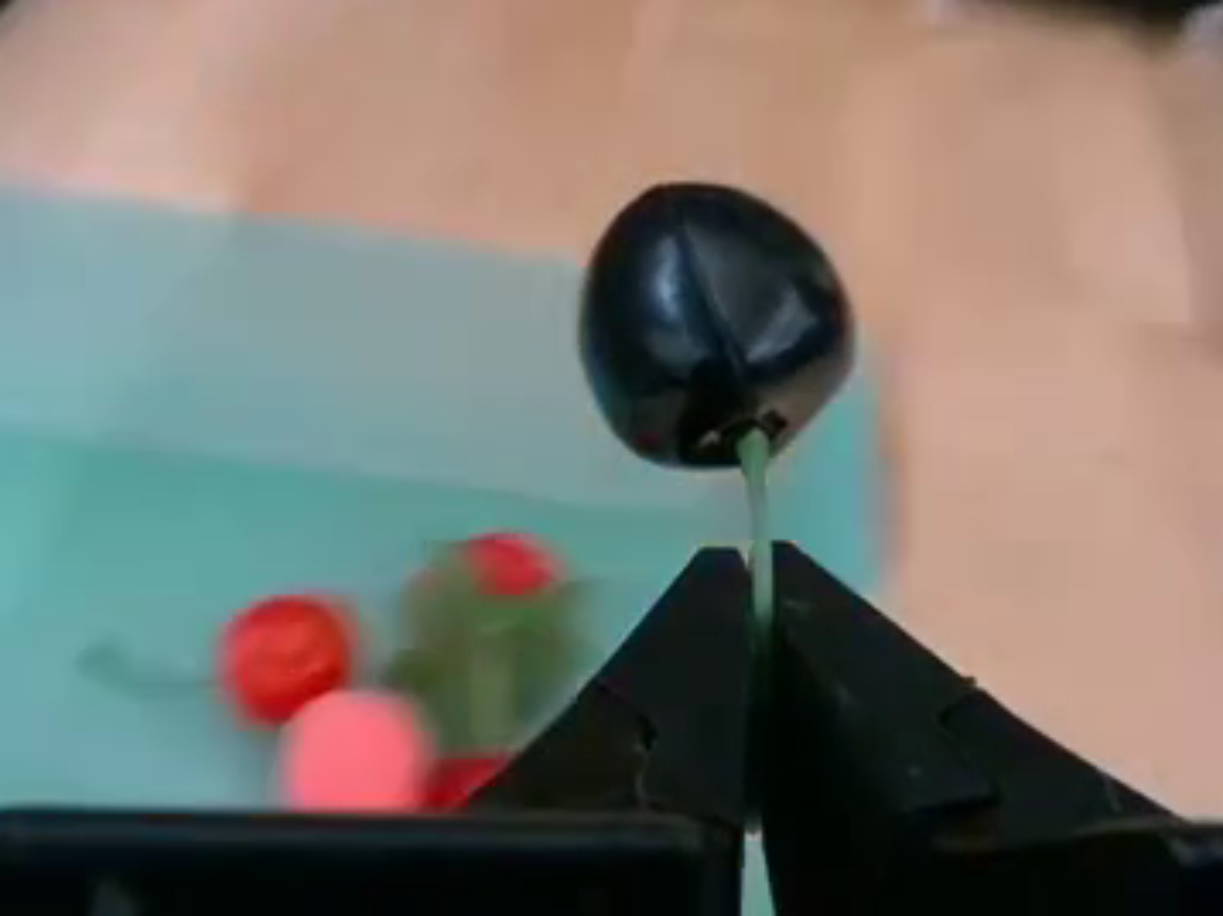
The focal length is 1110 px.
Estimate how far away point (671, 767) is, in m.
0.063
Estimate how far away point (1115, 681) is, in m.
0.251
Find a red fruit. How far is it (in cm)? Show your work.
Location: (285, 640)
Edges: (225, 690), (344, 616)
Apparent span = sqrt((344 - 225)^2 + (690 - 616)^2) = 140 px
True span: about 2.5 cm
Distance = focal length * true span / apparent span = 1110 * 2.5 / 140 = 19.8 cm
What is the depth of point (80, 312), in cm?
23.9
